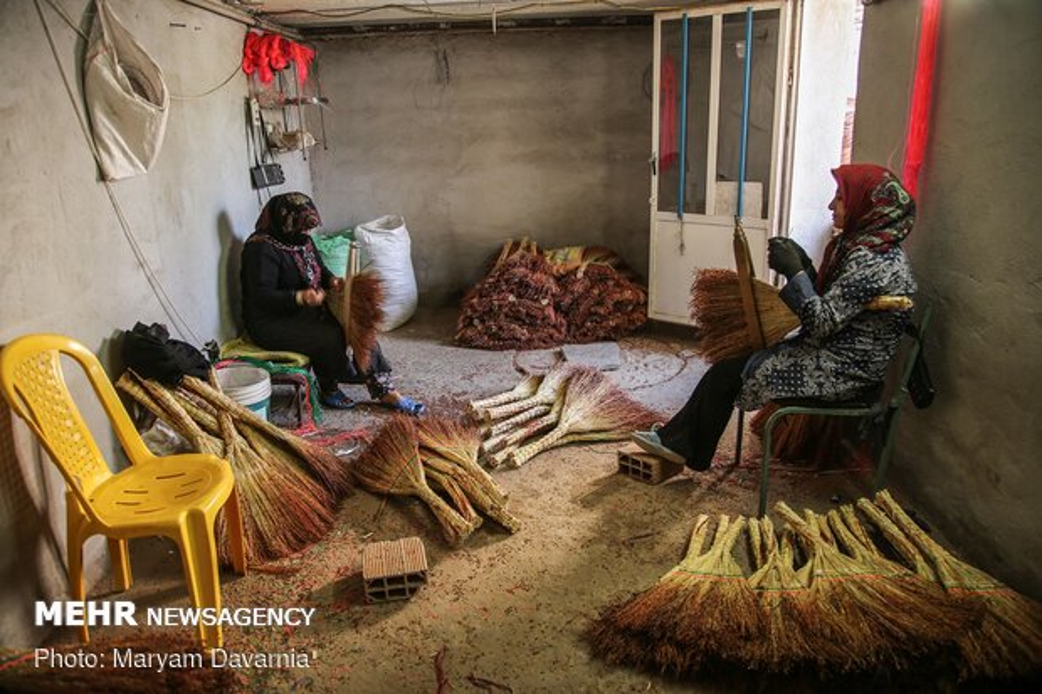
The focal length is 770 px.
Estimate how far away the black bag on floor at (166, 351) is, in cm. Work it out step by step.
Opposite edges: (123, 333), (207, 380)
Actual size ≈ 42.8 cm
Size in the image = √((207 - 123)² + (380 - 333)²) = 96 px
Depth = focal length × actual size / size in the image = 770 × 42.8 / 96 = 343.3 cm
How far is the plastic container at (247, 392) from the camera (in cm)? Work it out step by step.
Opposite edges: (216, 369), (270, 402)
Actual size ≈ 33.5 cm
Size in the image = √((270 - 216)² + (402 - 369)²) = 63 px
Depth = focal length × actual size / size in the image = 770 × 33.5 / 63 = 409.4 cm
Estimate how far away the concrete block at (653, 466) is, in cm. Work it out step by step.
Opposite edges: (618, 449), (677, 475)
Actual size ≈ 31.8 cm
Size in the image = √((677 - 618)² + (475 - 449)²) = 64 px
Depth = focal length × actual size / size in the image = 770 × 31.8 / 64 = 382.6 cm
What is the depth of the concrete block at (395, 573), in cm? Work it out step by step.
Opposite edges: (361, 569), (428, 569)
Actual size ≈ 25.9 cm
Size in the image = 428 - 361 = 67 px
Depth = focal length × actual size / size in the image = 770 × 25.9 / 67 = 297.7 cm
